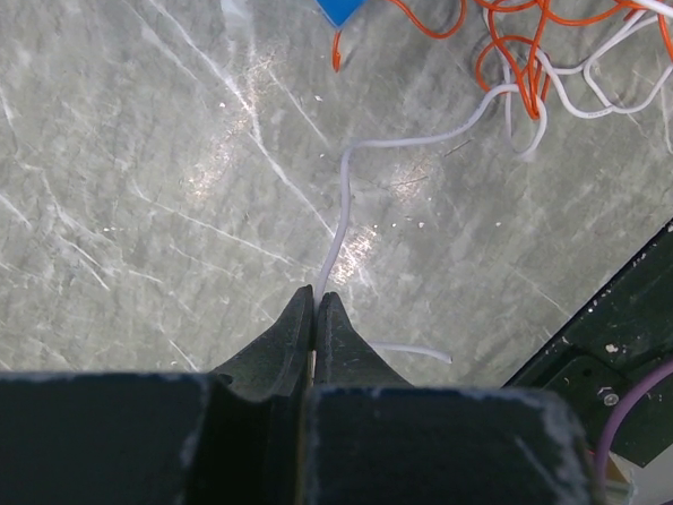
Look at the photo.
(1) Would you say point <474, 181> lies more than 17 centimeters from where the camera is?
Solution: yes
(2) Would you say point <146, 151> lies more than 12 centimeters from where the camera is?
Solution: yes
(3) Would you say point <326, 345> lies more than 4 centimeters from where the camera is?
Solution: yes
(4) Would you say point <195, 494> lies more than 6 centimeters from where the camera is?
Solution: no
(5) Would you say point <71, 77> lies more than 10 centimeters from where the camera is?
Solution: yes
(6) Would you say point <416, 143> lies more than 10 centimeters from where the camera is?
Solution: yes
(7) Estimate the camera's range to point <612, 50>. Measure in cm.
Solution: around 21.8 centimeters
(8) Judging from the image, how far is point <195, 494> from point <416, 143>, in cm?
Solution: around 22.2 centimeters
